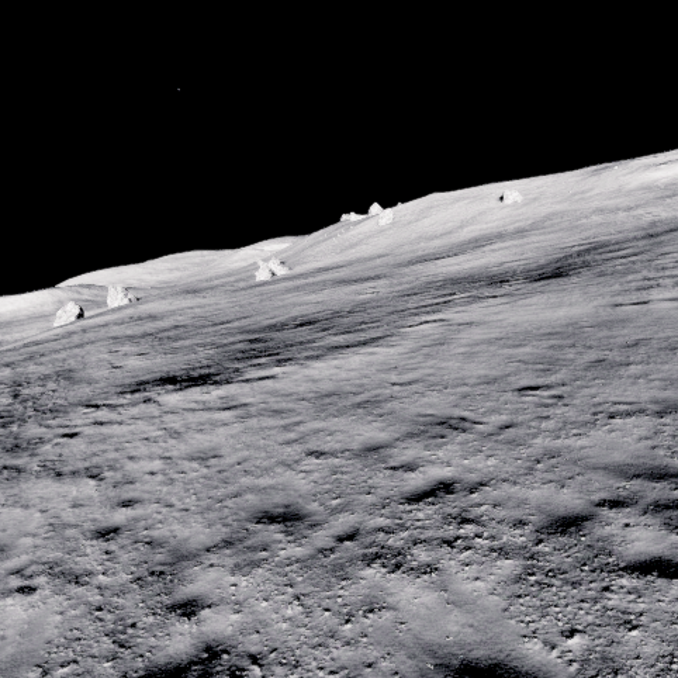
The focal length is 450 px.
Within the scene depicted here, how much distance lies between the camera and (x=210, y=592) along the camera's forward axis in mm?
6424

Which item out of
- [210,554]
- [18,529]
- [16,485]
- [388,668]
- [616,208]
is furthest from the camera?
[616,208]

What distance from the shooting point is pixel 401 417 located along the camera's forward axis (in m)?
10.8

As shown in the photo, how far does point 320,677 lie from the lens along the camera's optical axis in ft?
15.8

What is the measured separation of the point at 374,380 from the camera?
45.5 feet

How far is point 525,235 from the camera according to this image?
165 feet

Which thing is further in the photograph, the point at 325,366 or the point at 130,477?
the point at 325,366

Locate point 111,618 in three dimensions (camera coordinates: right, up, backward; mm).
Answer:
(-3072, -3769, -6384)

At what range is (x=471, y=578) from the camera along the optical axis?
221 inches

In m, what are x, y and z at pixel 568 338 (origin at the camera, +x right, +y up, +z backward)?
(7.06, 0.04, -13.67)

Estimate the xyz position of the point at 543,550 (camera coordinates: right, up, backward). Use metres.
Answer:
(2.58, -2.65, -5.77)

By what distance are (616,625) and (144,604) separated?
585 centimetres

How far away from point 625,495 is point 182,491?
26.2ft

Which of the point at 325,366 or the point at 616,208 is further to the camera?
the point at 616,208

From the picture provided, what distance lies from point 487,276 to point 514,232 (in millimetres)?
28723

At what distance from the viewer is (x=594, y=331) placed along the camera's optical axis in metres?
13.8

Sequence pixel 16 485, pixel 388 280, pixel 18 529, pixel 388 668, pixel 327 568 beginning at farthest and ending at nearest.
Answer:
pixel 388 280, pixel 16 485, pixel 18 529, pixel 327 568, pixel 388 668

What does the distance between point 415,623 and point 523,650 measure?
3.74 feet

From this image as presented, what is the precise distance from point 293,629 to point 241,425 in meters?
7.53

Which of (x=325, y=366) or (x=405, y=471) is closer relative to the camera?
(x=405, y=471)

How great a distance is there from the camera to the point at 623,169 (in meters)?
70.9

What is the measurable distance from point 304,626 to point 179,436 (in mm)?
8418

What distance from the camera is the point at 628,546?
5.52 m
